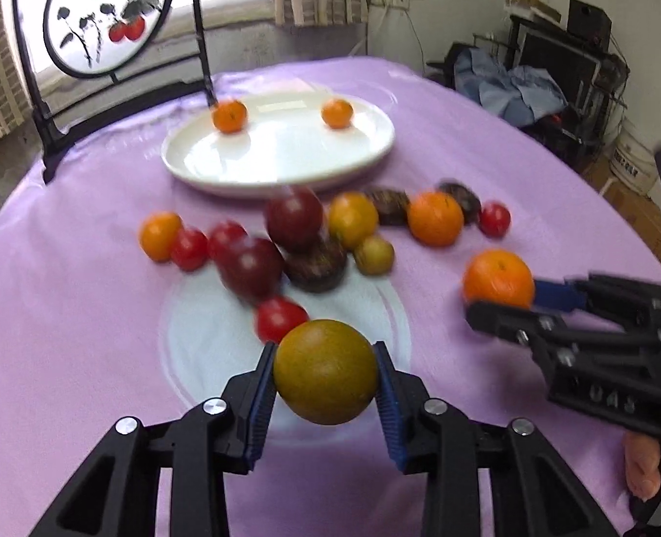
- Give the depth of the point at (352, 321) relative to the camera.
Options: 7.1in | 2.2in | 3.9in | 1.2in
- 7.1in
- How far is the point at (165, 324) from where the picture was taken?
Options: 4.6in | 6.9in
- 6.9in
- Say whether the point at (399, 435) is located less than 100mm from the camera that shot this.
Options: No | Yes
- Yes
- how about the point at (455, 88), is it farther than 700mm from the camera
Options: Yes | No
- Yes
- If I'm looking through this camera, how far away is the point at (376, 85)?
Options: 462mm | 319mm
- 462mm
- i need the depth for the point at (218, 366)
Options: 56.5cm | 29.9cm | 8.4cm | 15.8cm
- 15.8cm
